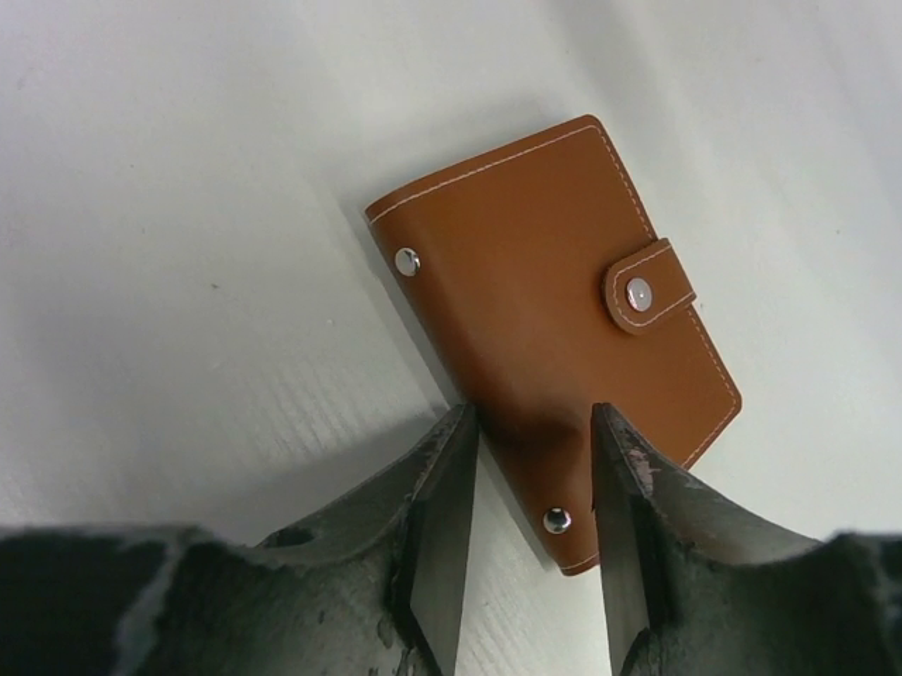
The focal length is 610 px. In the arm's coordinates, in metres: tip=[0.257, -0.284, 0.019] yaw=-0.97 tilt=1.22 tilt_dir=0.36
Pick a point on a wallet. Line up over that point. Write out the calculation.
Wallet: pixel (541, 275)
Spot straight below the gripper: (528, 416)
Error right in the image ≈ 0.002 m
Error up in the image ≈ 0.036 m
Image right, in the arm's axes = (cos(yaw), sin(yaw)) = (cos(-0.97), sin(-0.97)) = (0.565, -0.825)
Image up, in the arm's axes = (-sin(yaw), cos(yaw)) = (0.825, 0.565)
Move = error right × image right + error up × image up = 0.002 × (0.565, -0.825) + 0.036 × (0.825, 0.565) = (0.031, 0.019) m
New position = tip + move = (0.257, -0.284) + (0.031, 0.019) = (0.288, -0.265) m
Length of the move = √(0.031² + 0.019²) = 0.036 m
Lined up to begin with (within 0.02 m)? 0.036 ≥ 0.02, so no
